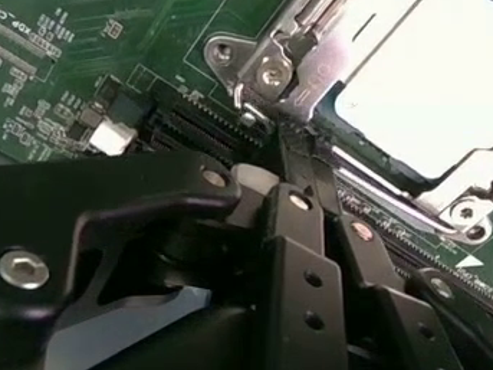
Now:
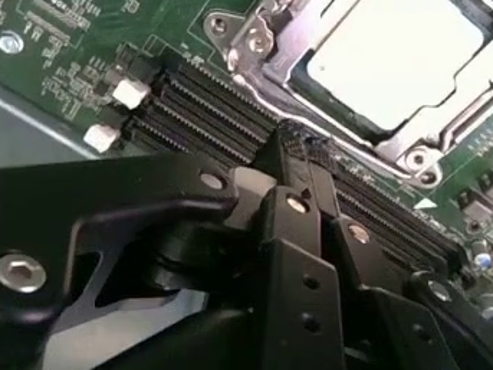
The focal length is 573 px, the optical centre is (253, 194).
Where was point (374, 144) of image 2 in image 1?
[413, 195]
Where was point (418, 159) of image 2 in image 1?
[467, 212]
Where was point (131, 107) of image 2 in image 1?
[113, 156]
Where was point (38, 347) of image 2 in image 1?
on the gripper
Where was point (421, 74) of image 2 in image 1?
[476, 110]
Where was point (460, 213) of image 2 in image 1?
out of view
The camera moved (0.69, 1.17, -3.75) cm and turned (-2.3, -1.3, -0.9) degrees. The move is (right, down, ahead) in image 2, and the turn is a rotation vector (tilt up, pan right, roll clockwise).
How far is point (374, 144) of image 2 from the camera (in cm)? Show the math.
Same point in image 1: (413, 195)
Lens distortion: small
Without the rotation = (413, 195) rotated by (2.3, 1.3, 0.9) degrees = (427, 175)
Disparity in x = 427 - 374 = 53 px
Pixels from centre = 427 - 253 = 174 px
Depth = (focal length * move right - pixels from centre * move ahead) / disparity = (573 * 0.69 - 174 * (-3.75)) / 53 = (395.37 - (-652.5)) / 53 = 1047.87 / 53 = 19.8 cm
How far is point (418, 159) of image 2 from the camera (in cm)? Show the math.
Same point in image 1: (467, 212)
Lens distortion: small
Without the rotation = (467, 212) rotated by (2.3, 1.3, 0.9) degrees = (482, 193)
Disparity in x = 482 - 418 = 64 px
Pixels from centre = 482 - 253 = 229 px
Depth = (focal length * move right - pixels from centre * move ahead) / disparity = (573 * 0.69 - 229 * (-3.75)) / 64 = (395.37 - (-858.75)) / 64 = 1254.12 / 64 = 19.6 cm
